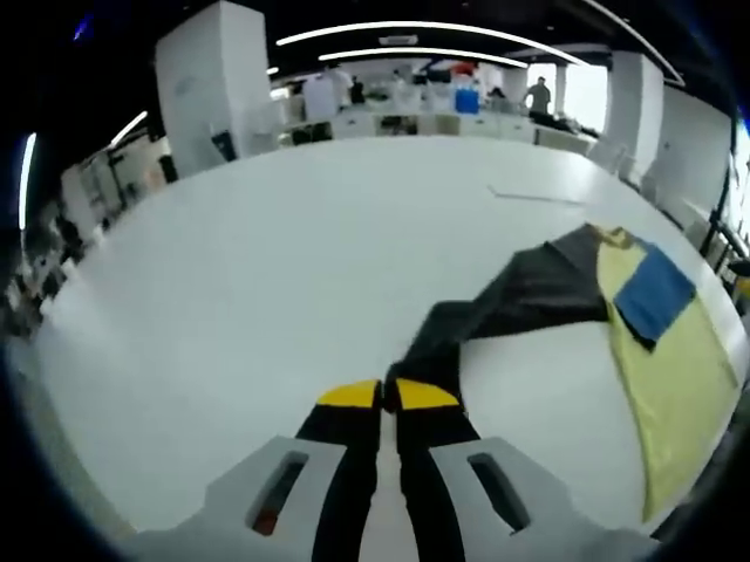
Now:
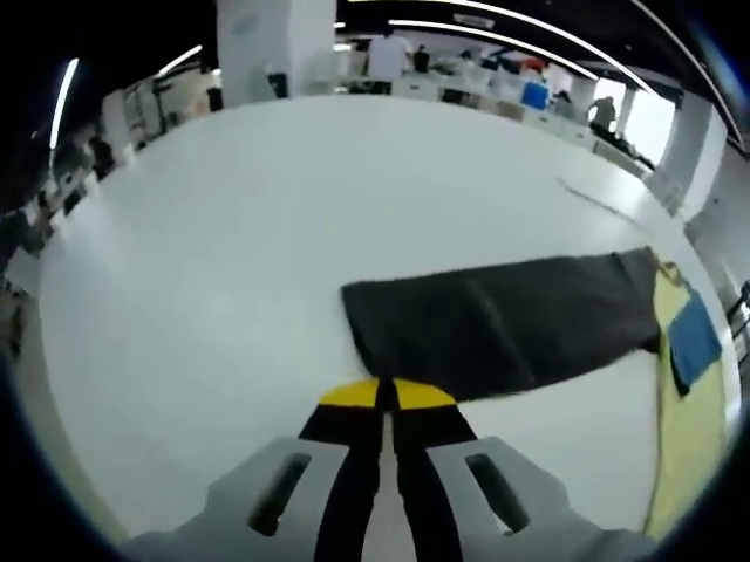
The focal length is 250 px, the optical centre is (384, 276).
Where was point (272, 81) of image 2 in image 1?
[218, 142]
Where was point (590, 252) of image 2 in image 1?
[527, 246]
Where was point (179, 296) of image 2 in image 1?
[189, 364]
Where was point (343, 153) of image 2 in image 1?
[297, 212]
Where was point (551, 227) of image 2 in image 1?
[489, 234]
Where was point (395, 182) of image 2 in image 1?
[346, 230]
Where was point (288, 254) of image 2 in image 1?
[271, 313]
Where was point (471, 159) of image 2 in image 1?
[410, 190]
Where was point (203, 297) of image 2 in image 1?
[210, 361]
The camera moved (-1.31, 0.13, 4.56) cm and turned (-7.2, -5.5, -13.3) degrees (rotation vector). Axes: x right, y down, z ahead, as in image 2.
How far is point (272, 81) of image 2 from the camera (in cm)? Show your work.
In image 1: (218, 142)
Lens distortion: too large to triangulate
Depth ≈ 152.9 cm
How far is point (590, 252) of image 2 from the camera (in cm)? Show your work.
In image 1: (527, 246)
Lens distortion: too large to triangulate
Depth ≈ 21.7 cm
